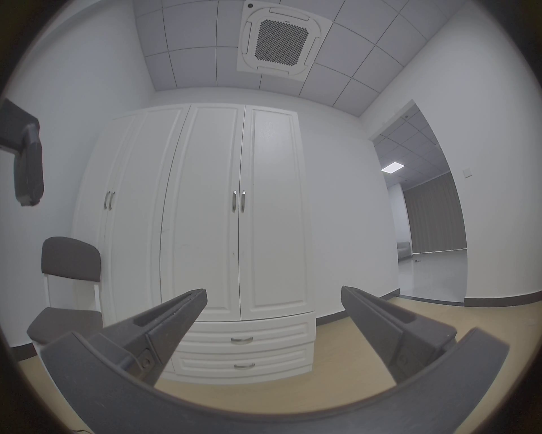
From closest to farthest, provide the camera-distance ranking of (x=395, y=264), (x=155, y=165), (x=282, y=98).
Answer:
(x=155, y=165)
(x=395, y=264)
(x=282, y=98)

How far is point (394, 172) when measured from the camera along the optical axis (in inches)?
147.63

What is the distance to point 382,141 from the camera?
8.369ft

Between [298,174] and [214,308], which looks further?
[298,174]

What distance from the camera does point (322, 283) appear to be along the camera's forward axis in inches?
51.70

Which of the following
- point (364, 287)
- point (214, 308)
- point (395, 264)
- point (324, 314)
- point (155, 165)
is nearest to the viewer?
point (214, 308)

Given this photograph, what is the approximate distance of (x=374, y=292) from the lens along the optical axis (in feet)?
4.65

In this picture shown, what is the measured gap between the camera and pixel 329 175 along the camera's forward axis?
1.58 m

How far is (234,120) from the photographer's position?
0.85 meters

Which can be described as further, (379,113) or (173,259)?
(379,113)

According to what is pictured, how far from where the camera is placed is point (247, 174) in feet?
2.59

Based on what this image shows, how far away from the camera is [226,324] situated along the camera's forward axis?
0.59 m

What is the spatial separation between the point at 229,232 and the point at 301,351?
77.7 centimetres

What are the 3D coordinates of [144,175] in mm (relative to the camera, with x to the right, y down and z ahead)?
(-722, -241, 659)

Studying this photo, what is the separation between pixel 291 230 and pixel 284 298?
0.36 meters

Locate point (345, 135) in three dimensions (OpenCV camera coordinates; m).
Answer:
(1.103, -1.200, 1.842)

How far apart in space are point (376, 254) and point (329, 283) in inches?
30.03

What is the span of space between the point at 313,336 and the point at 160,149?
1399 millimetres

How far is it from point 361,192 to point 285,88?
1.84 meters

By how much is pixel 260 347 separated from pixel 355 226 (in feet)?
4.88

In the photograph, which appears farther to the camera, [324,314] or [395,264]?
[395,264]

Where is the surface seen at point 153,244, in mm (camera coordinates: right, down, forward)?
(-589, 137, 607)

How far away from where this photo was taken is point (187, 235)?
0.66m
